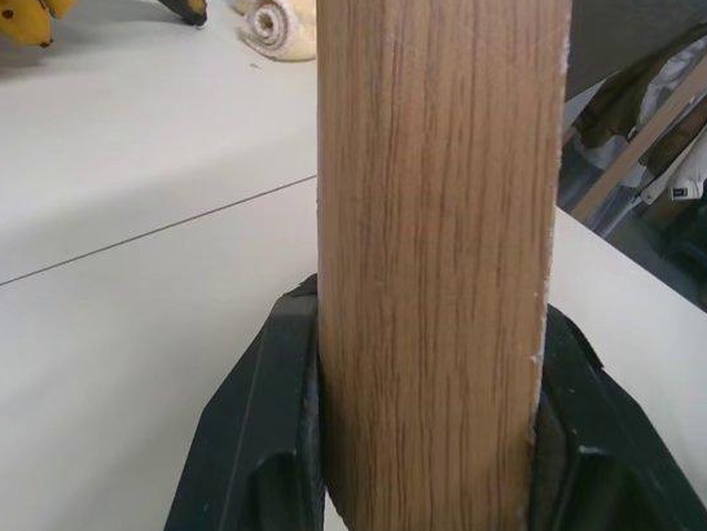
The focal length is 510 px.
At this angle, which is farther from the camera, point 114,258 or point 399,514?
point 114,258

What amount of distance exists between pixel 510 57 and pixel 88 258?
0.804 feet

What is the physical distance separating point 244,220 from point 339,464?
27.4 centimetres

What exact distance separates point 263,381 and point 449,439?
2.5 cm

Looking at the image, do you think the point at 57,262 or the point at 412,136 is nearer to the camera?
the point at 412,136

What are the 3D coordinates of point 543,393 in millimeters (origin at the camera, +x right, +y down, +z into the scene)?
(25, 17, 67)

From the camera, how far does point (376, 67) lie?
0.201 feet

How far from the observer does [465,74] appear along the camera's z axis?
6.0 cm

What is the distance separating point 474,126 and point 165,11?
1.902ft

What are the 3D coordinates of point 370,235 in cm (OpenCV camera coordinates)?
(0.2, -0.4, 6.4)

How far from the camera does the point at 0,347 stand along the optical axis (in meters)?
0.202

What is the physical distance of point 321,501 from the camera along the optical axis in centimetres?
7.4

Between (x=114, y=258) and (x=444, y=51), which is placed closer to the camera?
(x=444, y=51)

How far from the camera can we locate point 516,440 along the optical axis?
0.067 metres

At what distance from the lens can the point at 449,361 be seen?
0.211 ft

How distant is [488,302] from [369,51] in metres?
0.034

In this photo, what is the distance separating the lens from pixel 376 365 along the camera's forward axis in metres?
0.066

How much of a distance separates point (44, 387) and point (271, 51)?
460 mm

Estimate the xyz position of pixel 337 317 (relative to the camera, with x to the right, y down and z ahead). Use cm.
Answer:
(-0.2, 0.7, 6.9)

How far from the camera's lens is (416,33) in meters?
0.059

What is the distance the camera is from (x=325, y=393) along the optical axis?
2.83 inches
